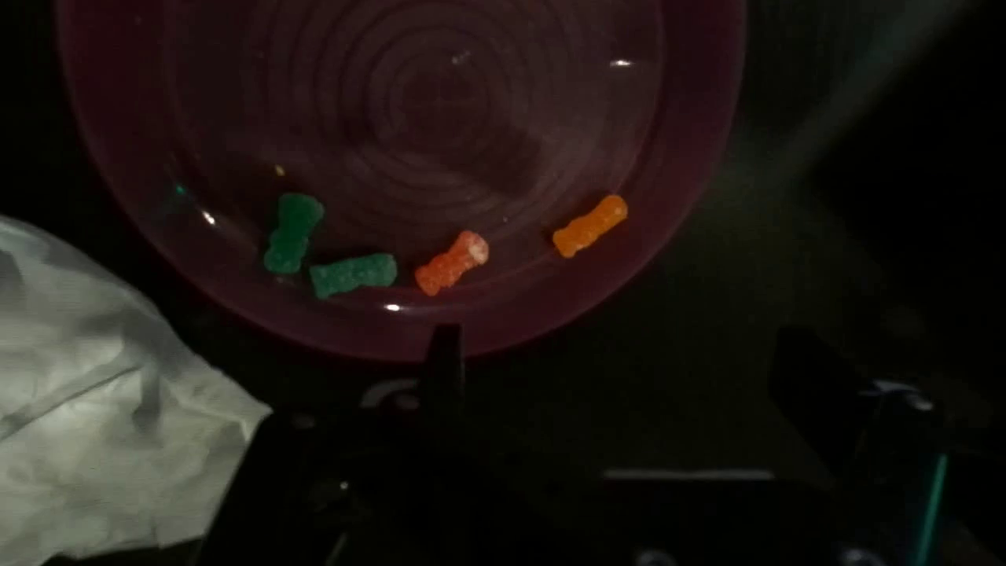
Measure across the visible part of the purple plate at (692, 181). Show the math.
Actual size ≈ 19.1 cm
Edges: (105, 181), (704, 181)
Apparent size = 704 − 105 = 599 px
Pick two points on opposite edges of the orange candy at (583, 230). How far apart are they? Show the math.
Actual size ≈ 3.1 cm
Edges: (555, 250), (625, 202)
Apparent size = √((625 − 555)² + (250 − 202)²) = 85 px
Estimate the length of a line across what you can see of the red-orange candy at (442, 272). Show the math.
Actual size ≈ 3.0 cm
Edges: (421, 290), (483, 239)
Apparent size = √((483 − 421)² + (290 − 239)²) = 80 px
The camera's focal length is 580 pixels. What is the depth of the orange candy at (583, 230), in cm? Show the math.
Distance from the camera = focal length × actual size / apparent size = 580 × 3.1 / 85 = 21.2 cm
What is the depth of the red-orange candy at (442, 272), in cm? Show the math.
Distance from the camera = focal length × actual size / apparent size = 580 × 3.0 / 80 = 21.8 cm
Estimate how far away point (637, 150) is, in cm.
20.5
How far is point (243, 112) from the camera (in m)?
0.168
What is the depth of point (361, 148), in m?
0.183
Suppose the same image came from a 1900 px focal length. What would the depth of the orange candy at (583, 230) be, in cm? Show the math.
Distance from the camera = focal length × actual size / apparent size = 1900 × 3.1 / 85 = 69.3 cm
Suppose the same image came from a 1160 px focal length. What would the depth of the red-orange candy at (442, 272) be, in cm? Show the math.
Distance from the camera = focal length × actual size / apparent size = 1160 × 3.0 / 80 = 43.5 cm
